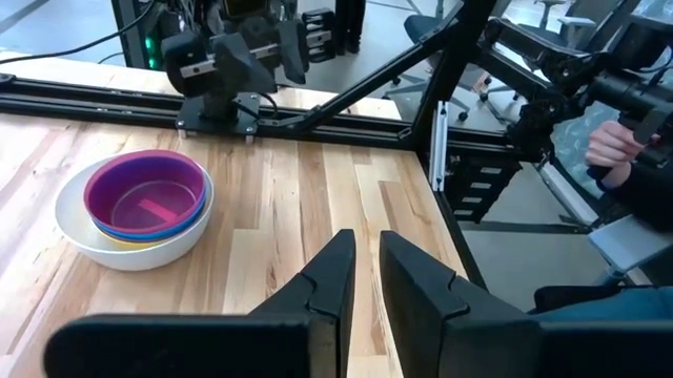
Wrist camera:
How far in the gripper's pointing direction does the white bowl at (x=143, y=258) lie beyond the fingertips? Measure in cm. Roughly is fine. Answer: 21 cm
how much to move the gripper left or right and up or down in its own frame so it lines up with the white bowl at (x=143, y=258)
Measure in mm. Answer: Left by 213 mm; down by 129 mm
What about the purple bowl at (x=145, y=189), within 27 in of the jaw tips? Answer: Yes
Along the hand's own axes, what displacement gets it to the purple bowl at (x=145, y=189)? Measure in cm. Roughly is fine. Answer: Left by 25 cm; down by 8 cm; forward by 30 cm
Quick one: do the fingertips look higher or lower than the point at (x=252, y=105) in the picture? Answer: Lower
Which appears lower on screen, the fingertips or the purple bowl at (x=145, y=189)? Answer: The fingertips
